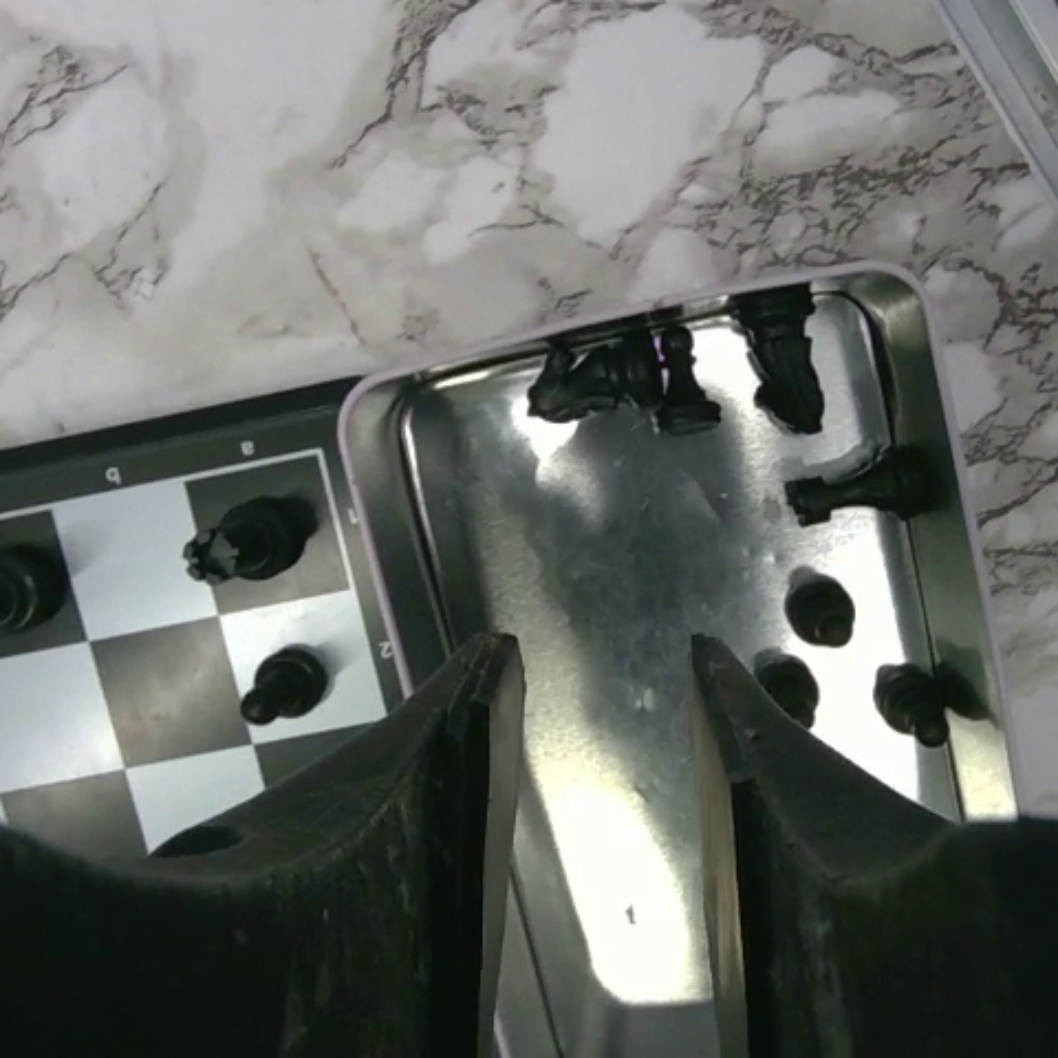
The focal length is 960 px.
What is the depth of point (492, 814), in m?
0.116
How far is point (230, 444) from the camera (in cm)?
21.5
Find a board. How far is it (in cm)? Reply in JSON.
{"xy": [62, 728], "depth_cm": 22.4}
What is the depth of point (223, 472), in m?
0.216
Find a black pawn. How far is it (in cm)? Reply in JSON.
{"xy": [893, 486], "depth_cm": 21.4}
